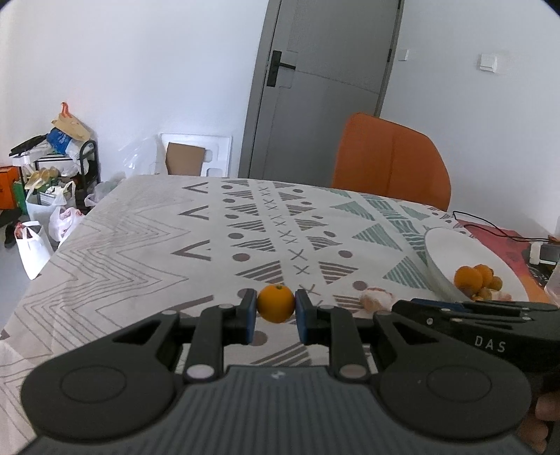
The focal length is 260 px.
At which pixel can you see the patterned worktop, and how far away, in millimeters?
(140, 245), 261 millimeters

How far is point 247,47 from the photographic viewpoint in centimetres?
123.7

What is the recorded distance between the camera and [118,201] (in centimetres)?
33.3

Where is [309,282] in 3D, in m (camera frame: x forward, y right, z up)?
(0.265, 0.032, -0.050)

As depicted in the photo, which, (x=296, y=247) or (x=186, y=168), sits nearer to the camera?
(x=296, y=247)

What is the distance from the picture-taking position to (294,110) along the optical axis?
1496mm

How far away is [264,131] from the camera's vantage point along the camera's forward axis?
1.544 m

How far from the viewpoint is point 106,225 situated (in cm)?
27.7

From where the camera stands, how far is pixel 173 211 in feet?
1.100

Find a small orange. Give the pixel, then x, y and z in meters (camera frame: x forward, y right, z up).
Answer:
(275,303), at (0.134, -0.001, -0.036)

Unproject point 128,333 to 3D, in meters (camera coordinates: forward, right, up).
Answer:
(0.074, -0.051, -0.034)

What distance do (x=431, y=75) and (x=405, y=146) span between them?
767mm

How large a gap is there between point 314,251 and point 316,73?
58.82 inches

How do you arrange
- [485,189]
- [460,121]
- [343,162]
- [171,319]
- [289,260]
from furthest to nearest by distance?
[460,121] → [485,189] → [343,162] → [289,260] → [171,319]

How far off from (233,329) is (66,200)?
1.557m

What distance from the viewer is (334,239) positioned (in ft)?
1.121

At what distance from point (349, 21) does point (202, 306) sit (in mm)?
1801

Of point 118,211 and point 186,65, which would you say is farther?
point 186,65

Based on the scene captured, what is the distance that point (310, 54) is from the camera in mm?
1307
